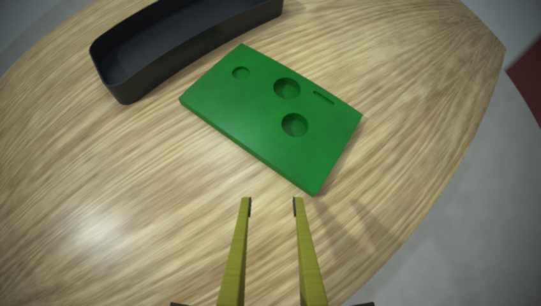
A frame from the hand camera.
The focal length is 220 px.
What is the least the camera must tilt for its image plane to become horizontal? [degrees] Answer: 22 degrees
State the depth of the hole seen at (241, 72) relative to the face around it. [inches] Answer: 0.2 inches
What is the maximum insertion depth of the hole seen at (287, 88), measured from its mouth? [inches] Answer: 0.5 inches
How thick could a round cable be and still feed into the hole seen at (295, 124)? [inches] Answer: 1.2 inches
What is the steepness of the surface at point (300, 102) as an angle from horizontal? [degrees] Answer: 0 degrees
